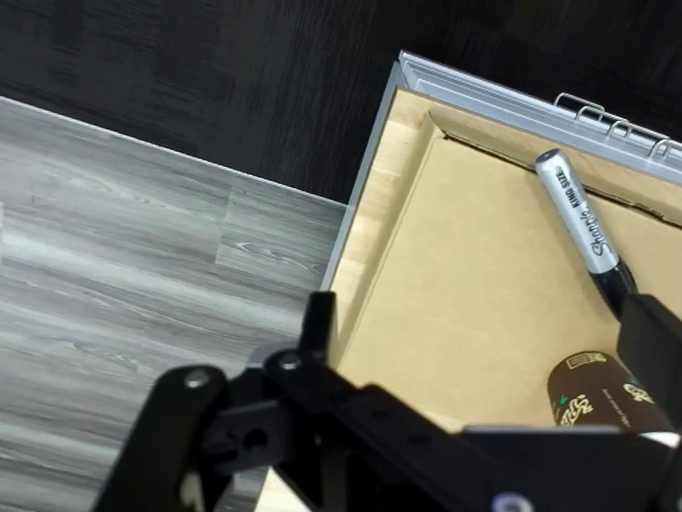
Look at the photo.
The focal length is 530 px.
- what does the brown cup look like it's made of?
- paper or thin cardboard
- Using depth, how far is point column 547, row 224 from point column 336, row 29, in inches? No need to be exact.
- 38 inches
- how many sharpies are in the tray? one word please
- one
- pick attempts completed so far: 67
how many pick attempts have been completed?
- 67 pick attempts
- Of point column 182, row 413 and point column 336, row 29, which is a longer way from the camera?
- Point column 336, row 29
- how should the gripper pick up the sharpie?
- grip it across the middle of its barrel, with the fingers on either side.
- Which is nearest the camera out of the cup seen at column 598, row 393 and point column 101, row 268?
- The cup seen at column 598, row 393
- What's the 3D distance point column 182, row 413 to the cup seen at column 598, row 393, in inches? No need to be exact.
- 13 inches
